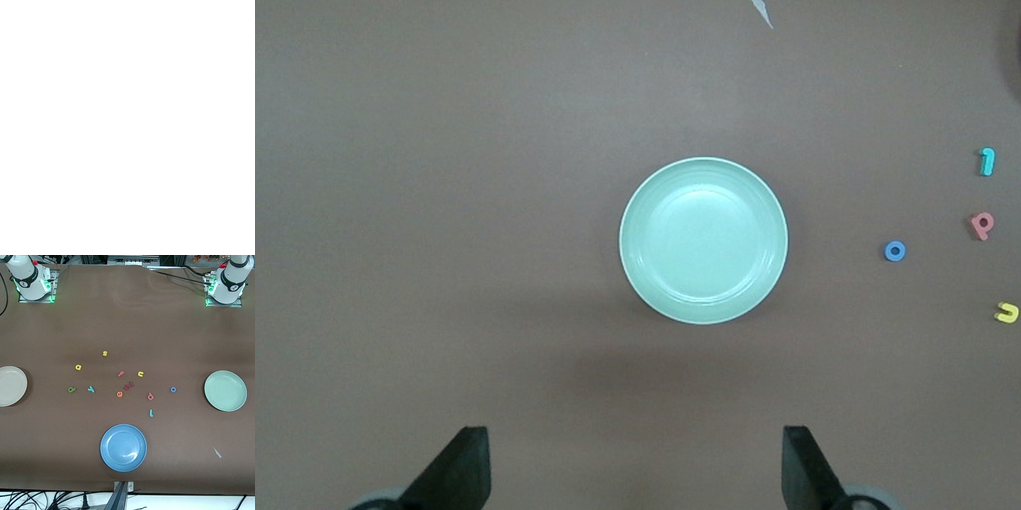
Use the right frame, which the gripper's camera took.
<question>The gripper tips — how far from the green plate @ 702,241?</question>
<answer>About 448 millimetres straight-line.</answer>
